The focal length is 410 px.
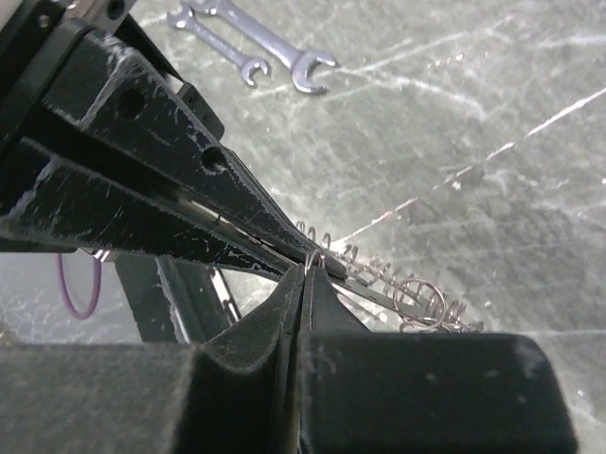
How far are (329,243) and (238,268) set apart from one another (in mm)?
269

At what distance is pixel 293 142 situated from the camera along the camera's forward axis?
44.2 cm

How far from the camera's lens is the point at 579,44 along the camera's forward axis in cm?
35.7

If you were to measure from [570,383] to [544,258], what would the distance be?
105 mm

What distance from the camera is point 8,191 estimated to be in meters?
0.093

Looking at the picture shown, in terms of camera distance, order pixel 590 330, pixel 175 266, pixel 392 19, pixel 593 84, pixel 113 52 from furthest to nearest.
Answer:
1. pixel 175 266
2. pixel 392 19
3. pixel 593 84
4. pixel 590 330
5. pixel 113 52

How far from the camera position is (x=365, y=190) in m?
0.408

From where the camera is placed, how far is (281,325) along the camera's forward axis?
0.089 m

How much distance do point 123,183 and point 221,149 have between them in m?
0.030

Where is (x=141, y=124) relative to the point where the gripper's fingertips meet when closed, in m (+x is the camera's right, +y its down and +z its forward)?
(-0.042, -0.044, -0.044)

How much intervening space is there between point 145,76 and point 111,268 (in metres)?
0.449

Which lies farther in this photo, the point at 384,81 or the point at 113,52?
the point at 384,81

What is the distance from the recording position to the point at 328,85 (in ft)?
1.431

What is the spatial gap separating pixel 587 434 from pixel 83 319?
0.528 metres

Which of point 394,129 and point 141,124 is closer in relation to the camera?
point 141,124

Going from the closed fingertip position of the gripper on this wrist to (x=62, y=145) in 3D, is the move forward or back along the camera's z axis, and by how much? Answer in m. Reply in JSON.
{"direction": "back", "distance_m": 0.046}

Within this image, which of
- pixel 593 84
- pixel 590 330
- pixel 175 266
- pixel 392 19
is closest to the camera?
pixel 590 330

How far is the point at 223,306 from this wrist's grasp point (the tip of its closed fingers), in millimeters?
314

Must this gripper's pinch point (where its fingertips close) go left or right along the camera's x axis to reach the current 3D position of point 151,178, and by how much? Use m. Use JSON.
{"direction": "left", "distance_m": 0.046}

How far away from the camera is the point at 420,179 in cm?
39.1

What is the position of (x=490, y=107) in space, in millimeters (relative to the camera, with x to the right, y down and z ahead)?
(178, -113, 377)

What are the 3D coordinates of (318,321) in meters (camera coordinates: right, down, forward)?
(0.004, 0.021, 0.090)

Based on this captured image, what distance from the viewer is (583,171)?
34.4cm

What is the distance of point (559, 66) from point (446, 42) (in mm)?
106

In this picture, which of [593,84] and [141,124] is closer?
[141,124]

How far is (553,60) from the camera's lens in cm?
36.3

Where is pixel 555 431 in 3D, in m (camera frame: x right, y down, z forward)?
(0.018, 0.015, 0.028)
